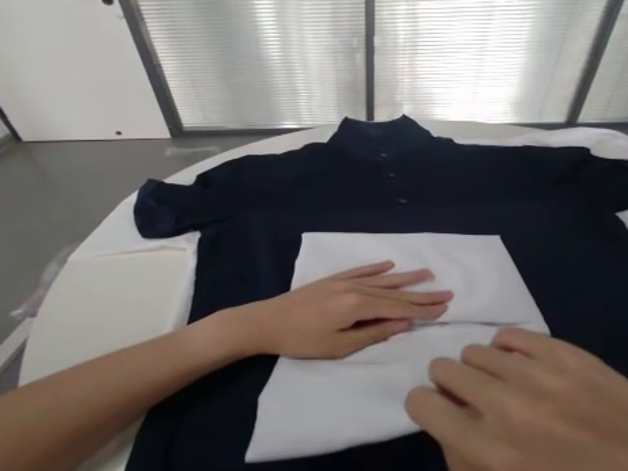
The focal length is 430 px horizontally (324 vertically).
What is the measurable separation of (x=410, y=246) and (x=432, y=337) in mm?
119

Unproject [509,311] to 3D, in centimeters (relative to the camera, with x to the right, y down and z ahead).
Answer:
(16.2, 8.0, 36.5)

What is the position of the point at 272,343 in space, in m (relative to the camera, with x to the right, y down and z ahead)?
(-0.028, 0.101, 0.339)

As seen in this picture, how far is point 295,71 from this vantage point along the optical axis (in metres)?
4.327

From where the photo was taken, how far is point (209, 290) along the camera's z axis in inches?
17.17

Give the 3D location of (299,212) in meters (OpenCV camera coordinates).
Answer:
(-0.015, -0.037, 0.514)

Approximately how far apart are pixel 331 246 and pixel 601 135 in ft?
1.509

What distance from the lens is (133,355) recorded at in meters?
0.320

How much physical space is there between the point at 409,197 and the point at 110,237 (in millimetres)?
362

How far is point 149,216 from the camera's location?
547 millimetres

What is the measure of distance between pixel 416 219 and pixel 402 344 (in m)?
0.199

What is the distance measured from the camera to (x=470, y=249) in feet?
1.397

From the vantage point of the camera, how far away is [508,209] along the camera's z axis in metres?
0.487

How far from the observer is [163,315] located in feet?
1.364

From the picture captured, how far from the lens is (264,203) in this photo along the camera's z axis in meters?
0.538

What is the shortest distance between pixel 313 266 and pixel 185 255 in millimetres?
147

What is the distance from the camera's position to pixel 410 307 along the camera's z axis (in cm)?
36.0

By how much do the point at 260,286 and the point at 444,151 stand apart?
14.82 inches
